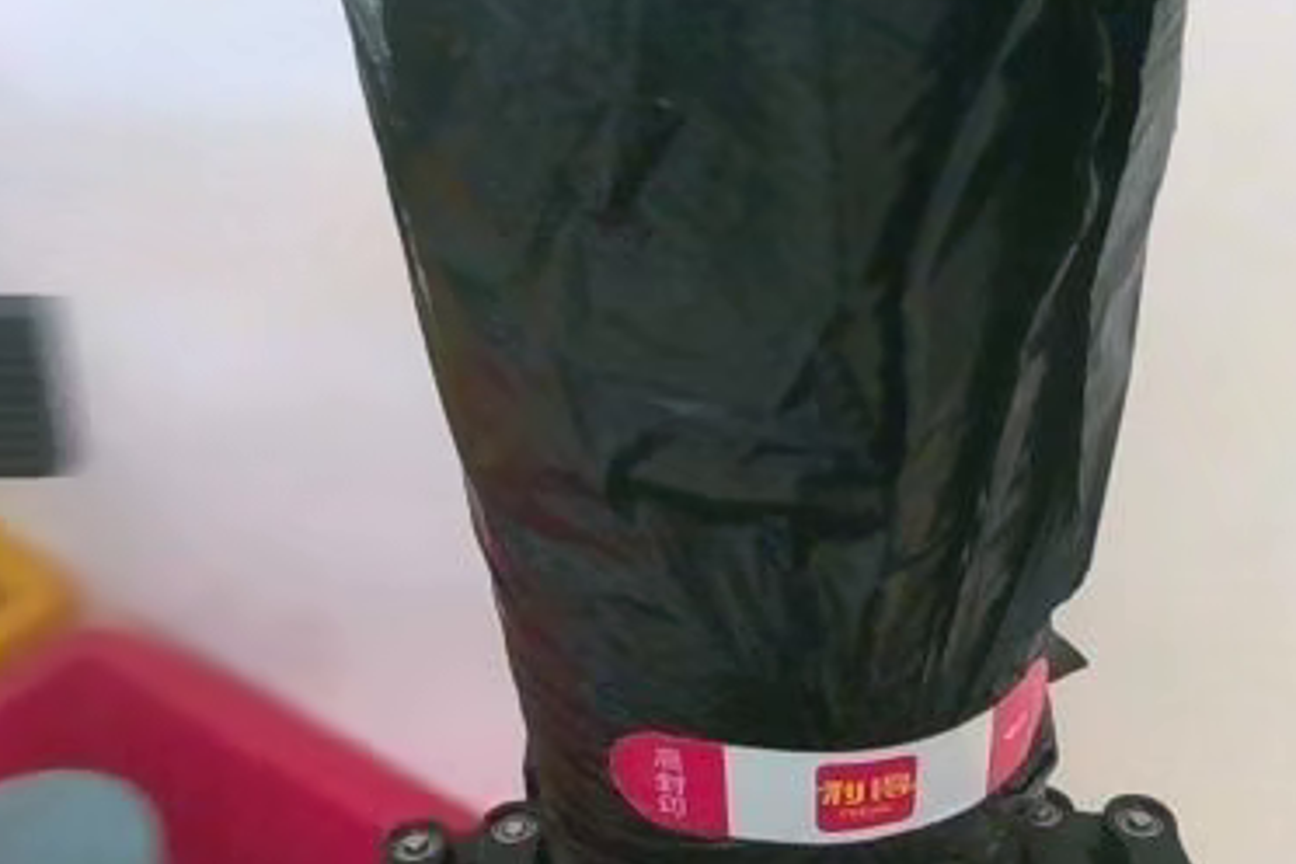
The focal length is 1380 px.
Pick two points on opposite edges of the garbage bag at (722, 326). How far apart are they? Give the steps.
Real size ≈ 4.5 cm
Opposite edges: (437, 377), (1141, 253)
Size in pixels = √((1141 - 437)² + (377 - 253)²) = 715 px
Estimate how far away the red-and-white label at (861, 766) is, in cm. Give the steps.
Real size ≈ 3.2 cm
Opposite edges: (633, 807), (1037, 735)
Size in pixels = √((1037 - 633)² + (807 - 735)²) = 410 px
Depth = focal length × real size / size in pixels = 1380 × 3.2 / 410 = 10.8 cm
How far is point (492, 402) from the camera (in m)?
0.09
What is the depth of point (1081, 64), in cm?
7.3
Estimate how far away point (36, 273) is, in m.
0.34
